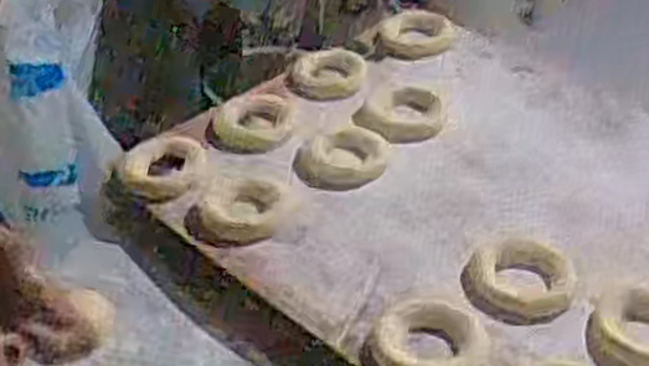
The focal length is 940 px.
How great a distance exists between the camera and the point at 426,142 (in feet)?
2.745

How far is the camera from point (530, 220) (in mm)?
767

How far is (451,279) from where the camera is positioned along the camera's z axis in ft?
2.344

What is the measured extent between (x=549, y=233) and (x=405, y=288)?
0.137 metres

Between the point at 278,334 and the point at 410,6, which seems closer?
the point at 278,334

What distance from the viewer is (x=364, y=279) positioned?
2.318 feet

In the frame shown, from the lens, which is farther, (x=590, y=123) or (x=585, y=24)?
(x=585, y=24)

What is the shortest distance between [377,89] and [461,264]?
9.05 inches

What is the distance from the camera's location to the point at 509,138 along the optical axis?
2.766 ft

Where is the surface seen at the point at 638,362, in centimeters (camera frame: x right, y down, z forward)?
(21.7, 12.4, 64.5)

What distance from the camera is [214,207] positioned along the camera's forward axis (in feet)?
2.472

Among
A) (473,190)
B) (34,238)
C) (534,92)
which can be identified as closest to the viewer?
(34,238)

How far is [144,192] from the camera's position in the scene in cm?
75.9

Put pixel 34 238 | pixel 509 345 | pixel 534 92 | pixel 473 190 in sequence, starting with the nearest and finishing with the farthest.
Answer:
pixel 509 345
pixel 34 238
pixel 473 190
pixel 534 92

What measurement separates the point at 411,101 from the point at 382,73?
0.053m

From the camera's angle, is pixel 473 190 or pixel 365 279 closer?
pixel 365 279

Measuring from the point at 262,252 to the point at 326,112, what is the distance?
19.2 cm

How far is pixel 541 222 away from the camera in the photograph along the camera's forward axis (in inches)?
30.12

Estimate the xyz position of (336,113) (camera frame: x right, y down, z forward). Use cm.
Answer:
(1.1, -6.4, 86.6)

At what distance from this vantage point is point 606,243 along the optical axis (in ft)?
2.456

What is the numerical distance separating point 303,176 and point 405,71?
19.3cm

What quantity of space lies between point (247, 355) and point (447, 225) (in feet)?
0.651

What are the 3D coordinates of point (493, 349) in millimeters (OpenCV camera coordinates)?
(116, 115, 647)
